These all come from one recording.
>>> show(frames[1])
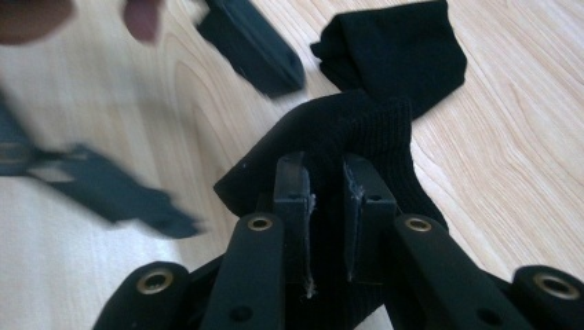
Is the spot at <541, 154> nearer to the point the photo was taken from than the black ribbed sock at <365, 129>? Nope.
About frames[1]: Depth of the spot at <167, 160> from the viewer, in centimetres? ~18.4 centimeters.
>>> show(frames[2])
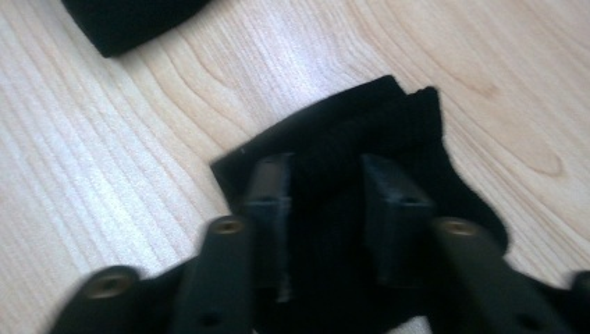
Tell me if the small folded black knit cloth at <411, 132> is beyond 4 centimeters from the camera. Yep.
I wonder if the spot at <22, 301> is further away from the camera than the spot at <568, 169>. Nope.
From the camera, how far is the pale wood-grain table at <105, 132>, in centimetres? ~11.4 centimeters.
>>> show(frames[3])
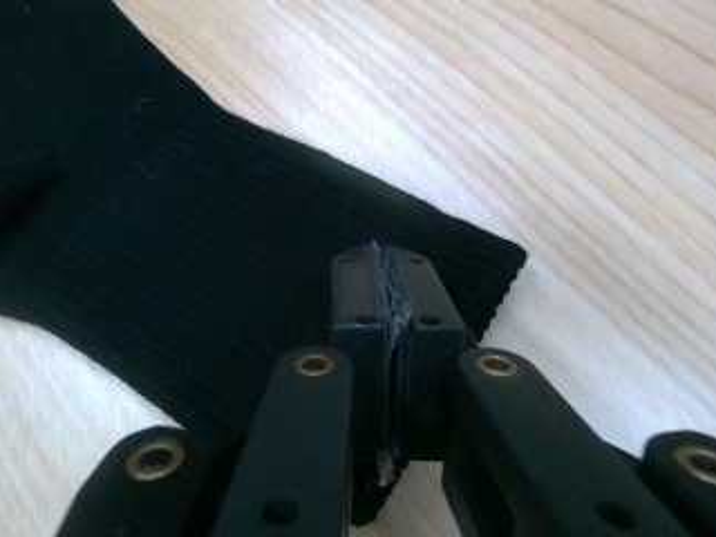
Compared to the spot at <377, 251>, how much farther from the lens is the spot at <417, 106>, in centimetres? ~4.1 centimeters.
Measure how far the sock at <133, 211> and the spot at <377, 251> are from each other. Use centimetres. ~5.5 centimeters.
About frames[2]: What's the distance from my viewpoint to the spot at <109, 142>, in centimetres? ~11.3 centimeters.
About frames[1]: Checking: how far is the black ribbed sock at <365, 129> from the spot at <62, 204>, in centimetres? ~17.2 centimeters.
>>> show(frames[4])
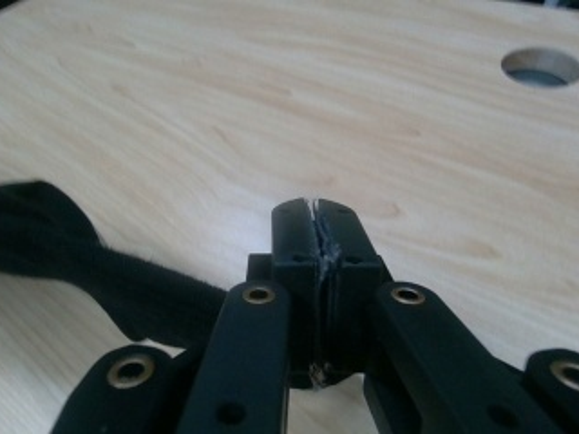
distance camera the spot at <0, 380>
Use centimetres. ~17.7 centimeters.
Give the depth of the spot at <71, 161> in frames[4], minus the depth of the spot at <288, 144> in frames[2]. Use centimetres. 17.1 centimeters.
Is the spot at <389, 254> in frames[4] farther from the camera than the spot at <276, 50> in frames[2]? Yep.
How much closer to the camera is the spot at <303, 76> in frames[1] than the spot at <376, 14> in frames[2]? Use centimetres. 3.0 centimeters.
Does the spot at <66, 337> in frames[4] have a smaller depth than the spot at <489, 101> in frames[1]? Yep.
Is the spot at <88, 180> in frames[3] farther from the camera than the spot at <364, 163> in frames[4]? Nope.
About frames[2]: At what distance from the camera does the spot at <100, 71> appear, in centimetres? ~11.9 centimeters.
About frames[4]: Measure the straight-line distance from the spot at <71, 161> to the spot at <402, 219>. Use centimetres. ~22.4 centimeters.
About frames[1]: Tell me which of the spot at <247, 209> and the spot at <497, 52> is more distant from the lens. The spot at <497, 52>.
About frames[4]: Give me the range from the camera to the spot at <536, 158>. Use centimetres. ~22.9 centimeters.
